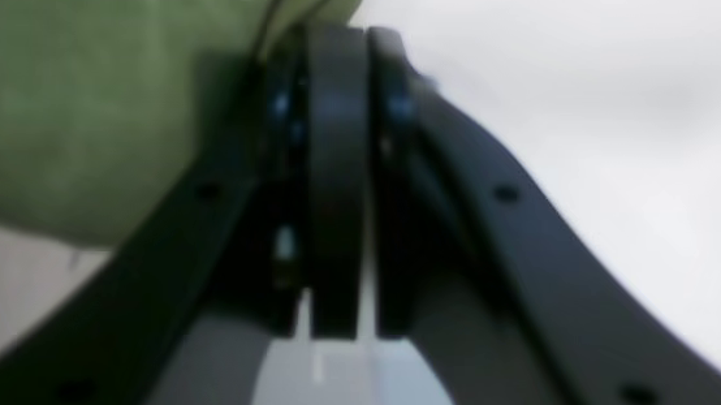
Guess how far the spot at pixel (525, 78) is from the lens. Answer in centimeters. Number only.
11.2
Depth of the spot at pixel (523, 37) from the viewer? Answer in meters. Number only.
0.110
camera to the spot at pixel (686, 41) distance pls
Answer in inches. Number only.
4.3
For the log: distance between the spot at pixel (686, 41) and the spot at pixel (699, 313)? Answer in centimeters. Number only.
4.7
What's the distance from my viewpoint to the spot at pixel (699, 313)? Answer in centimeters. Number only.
12.4
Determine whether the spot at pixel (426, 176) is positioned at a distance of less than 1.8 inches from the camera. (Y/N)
N
